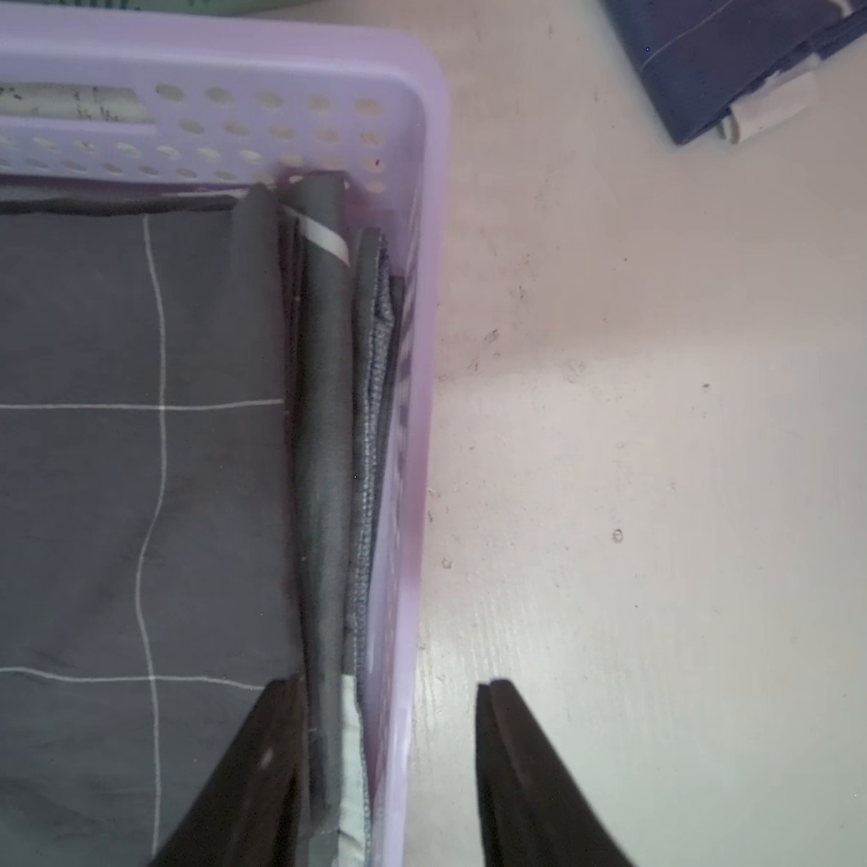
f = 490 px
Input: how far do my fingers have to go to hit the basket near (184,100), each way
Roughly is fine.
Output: 6 cm left, 11 cm up, 10 cm forward
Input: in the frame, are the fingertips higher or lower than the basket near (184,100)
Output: lower
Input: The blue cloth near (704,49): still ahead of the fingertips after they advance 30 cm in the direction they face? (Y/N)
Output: N
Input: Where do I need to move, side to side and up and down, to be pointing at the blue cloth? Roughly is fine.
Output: 12 cm right, 13 cm up
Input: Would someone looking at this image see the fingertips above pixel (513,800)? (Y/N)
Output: Y
